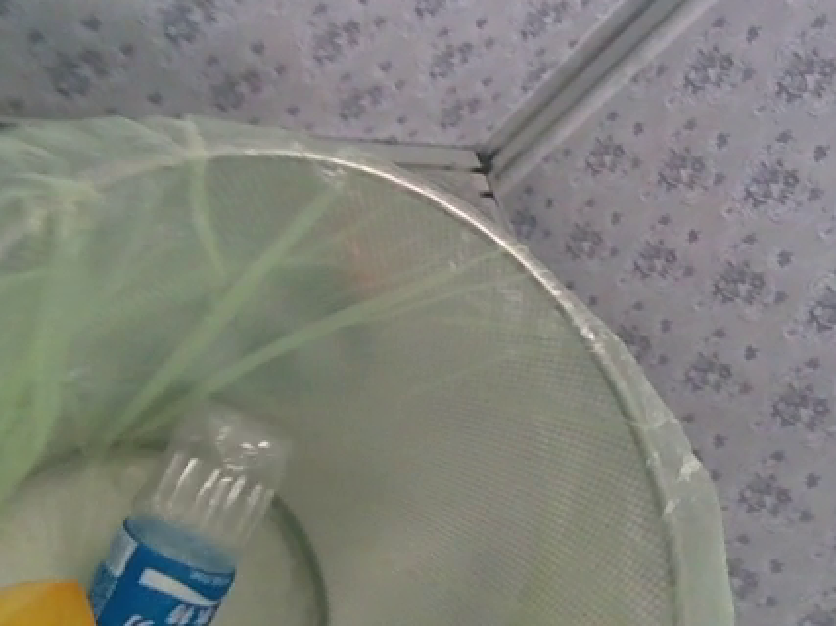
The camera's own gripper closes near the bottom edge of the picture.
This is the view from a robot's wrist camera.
Prompt: What left/right and up/down correction puts the liner at (24, 255) dead ahead of the jaws? Measure in cm. Round it. Tell me briefly.
Response: Roughly 12 cm to the left and 0 cm up.

Prompt: Robot, how far forward along the approach axis is the liner at (24, 255) from your fingertips? Measure in cm. Round it. Tell me briefly.
Response: Around 13 cm forward.

